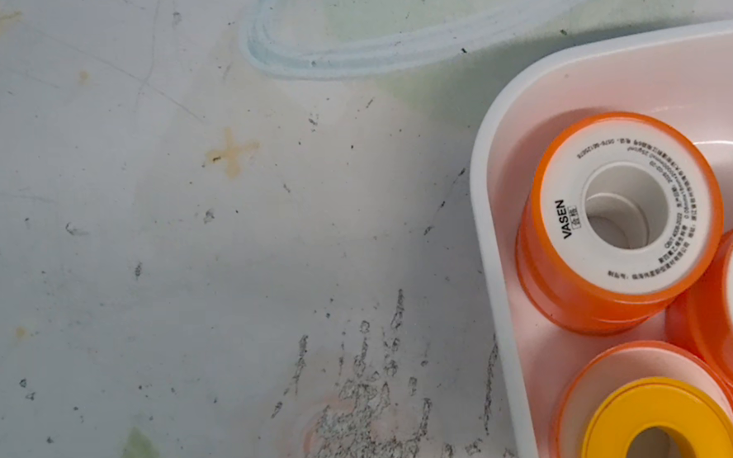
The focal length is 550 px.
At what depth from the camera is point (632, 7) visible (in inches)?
10.41

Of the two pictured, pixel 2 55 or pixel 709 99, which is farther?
pixel 2 55

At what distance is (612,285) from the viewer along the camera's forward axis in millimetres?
180

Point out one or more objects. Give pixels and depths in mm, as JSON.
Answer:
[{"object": "white storage box", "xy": [483, 224], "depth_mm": 181}]

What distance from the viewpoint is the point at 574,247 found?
18.6 cm

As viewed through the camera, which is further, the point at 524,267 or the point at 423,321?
the point at 423,321

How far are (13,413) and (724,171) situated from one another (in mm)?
325

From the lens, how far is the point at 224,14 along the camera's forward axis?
1.016 ft

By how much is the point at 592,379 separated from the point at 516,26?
0.169 m

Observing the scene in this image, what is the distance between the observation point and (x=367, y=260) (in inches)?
10.10

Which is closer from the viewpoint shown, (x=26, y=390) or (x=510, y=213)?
(x=510, y=213)

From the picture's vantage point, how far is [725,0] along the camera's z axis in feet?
0.837

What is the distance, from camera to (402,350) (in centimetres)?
24.2

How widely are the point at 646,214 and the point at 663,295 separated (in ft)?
0.114

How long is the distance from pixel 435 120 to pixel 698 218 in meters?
0.130

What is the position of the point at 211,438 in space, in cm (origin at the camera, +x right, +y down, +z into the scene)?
(-6.0, 8.2, 24.9)

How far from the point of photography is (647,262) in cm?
18.0

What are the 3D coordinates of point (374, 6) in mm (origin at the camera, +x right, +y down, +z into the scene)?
(7, -103, 294)
